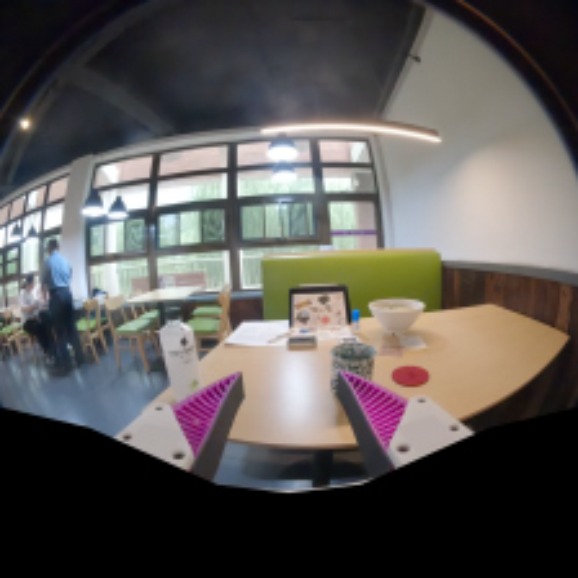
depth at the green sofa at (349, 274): 147.8 cm
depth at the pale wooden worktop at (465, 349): 48.1 cm
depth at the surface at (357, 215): 321.0 cm
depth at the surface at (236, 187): 306.8 cm
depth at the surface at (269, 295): 153.8 cm
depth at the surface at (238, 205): 311.5 cm
